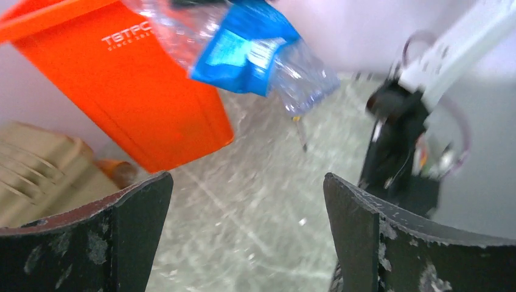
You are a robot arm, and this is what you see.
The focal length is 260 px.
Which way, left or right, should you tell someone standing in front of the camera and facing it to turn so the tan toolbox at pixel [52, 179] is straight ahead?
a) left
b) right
b)
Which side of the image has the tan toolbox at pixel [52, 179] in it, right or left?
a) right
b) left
b)
